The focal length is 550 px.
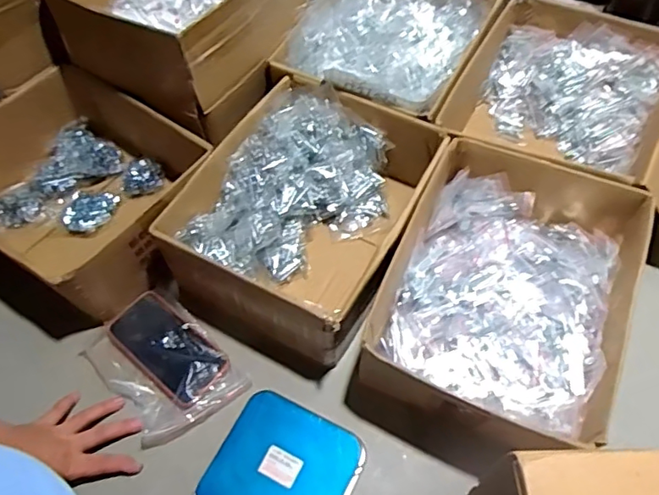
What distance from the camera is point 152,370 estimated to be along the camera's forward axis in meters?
0.670

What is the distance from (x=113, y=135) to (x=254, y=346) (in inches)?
18.11

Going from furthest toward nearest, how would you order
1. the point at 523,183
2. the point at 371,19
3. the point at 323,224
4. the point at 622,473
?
the point at 371,19 > the point at 323,224 > the point at 523,183 > the point at 622,473

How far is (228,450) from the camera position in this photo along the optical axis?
599 mm

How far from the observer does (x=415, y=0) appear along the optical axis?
90.9cm

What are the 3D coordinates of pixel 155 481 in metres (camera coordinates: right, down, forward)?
(-0.201, 0.271, 0.639)

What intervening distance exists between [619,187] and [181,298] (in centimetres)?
55.5

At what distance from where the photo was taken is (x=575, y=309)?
647 mm

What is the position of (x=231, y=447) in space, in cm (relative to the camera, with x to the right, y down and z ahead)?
(-10.6, 21.7, 60.1)

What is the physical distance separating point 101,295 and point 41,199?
0.245m

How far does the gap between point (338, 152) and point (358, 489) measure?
0.417m

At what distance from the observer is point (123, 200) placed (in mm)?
832

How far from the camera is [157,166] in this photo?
83.6 centimetres

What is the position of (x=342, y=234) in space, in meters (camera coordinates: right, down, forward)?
(0.018, -0.018, 0.779)

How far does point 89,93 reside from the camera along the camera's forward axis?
0.868 meters

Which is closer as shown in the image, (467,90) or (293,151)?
(293,151)

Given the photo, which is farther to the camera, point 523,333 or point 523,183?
point 523,183

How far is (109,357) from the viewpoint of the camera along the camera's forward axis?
711 millimetres

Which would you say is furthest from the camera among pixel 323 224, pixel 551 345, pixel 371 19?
pixel 371 19

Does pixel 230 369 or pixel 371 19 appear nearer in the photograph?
pixel 230 369

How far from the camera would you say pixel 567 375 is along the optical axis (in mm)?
607

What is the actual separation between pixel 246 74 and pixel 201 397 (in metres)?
0.447

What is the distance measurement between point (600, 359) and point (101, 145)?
753 mm
